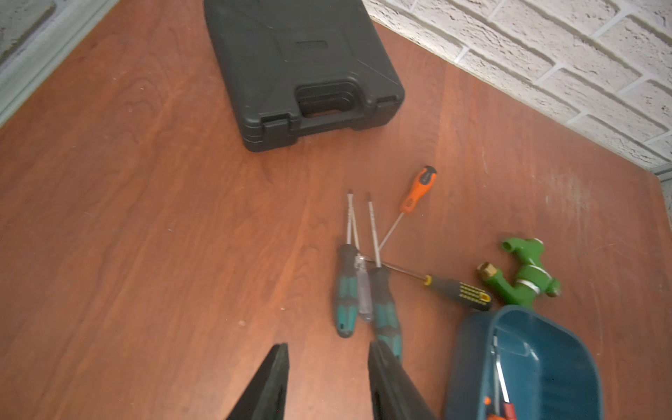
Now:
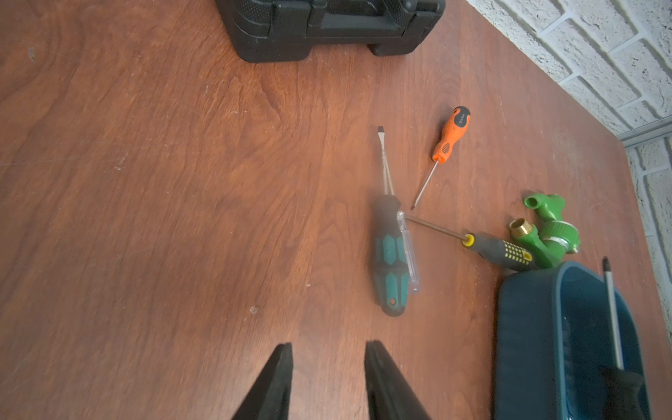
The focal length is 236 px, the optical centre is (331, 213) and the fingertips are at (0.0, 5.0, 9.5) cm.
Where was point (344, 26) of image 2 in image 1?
[320, 123]
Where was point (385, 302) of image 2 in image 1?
[337, 326]
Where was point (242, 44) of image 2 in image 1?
[248, 144]
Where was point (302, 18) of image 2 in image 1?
[284, 128]
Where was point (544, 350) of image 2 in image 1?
[475, 381]
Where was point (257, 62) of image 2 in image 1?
[259, 151]
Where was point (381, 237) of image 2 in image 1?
[339, 277]
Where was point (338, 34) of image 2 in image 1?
[315, 129]
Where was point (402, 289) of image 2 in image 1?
[349, 318]
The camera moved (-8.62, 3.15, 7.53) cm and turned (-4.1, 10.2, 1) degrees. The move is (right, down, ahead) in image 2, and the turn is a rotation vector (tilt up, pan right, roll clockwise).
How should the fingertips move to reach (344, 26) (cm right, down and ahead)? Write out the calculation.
In image 1: (320, 123)
Lens distortion: small
Corrected for the turn = (320, 123) rotated by (4.1, -10.2, -1) degrees = (274, 101)
Parallax in y = 101 − 26 = 75 px
Pixels from centre = 101 − 213 = -112 px
Depth = (focal length × move down − pixels from centre × move ahead) / parallax = (236 × 3.15 − (-112) × 7.53) / 75 = (743.4 − (-843.36)) / 75 = 1586.76 / 75 = 21.2 cm
Right of the camera ≈ 1.2 cm
Down from the camera ≈ -15.8 cm
From the fingertips = (right, down, depth) − fingertips = (1.2, -15.8, 21.2) − (0.0, 5.0, 9.5) = (1.2, -20.8, 11.7) cm
Would the fingertips close on that exact spot? no
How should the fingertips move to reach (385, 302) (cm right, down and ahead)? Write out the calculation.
In image 1: (337, 326)
Lens distortion: small
Corrected for the turn = (337, 326) rotated by (4.1, -10.2, -1) degrees = (297, 307)
Parallax in x = 297 − 385 = -88 px
Pixels from centre = 297 − 331 = -34 px
Depth = (focal length × move right − pixels from centre × move ahead) / parallax = (236 × (-8.62) − (-34) × 7.53) / (-88) = (-2034.32 − (-256.02)) / (-88) = -1778.3 / (-88) = 20.2 cm
Right of the camera ≈ 4.6 cm
Down from the camera ≈ 7.1 cm
From the fingertips = (right, down, depth) − fingertips = (4.6, 7.1, 20.2) − (0.0, 5.0, 9.5) = (4.6, 2.1, 10.7) cm
Would the fingertips close on that exact spot? no
